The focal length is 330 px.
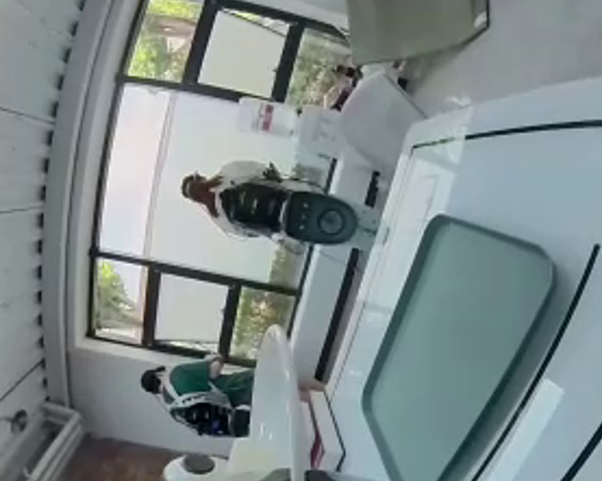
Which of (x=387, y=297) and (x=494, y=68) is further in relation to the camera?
(x=494, y=68)

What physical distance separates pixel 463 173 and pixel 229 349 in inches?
134.85

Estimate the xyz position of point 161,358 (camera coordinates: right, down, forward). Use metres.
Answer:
(-1.491, 1.193, 3.175)

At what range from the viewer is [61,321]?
2795 millimetres

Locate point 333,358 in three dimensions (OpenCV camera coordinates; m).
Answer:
(0.329, 1.167, 3.137)

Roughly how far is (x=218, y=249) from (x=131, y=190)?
1.046 metres

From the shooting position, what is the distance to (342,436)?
581 millimetres

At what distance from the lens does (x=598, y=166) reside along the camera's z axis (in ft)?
0.764

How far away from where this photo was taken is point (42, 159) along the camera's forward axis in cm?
248.5

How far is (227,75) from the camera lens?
3.104 meters

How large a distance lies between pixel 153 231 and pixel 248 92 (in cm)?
163.3

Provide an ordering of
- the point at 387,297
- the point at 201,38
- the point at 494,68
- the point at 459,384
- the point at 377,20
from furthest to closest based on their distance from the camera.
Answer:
the point at 201,38
the point at 377,20
the point at 494,68
the point at 387,297
the point at 459,384

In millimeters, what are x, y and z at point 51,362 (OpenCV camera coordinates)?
(-2641, 1142, 2803)

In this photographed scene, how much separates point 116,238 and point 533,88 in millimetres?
3525

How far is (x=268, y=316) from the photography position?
3.432 metres

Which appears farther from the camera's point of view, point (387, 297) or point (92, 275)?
point (92, 275)

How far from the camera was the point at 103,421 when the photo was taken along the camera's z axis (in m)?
3.040

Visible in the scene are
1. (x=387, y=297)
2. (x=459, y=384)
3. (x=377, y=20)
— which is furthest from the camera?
(x=377, y=20)

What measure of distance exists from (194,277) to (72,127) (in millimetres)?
1792

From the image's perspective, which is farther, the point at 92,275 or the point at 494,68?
the point at 92,275

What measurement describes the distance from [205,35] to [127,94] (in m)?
0.915

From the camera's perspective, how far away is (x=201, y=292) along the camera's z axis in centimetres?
332.6

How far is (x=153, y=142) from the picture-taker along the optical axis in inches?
121.59
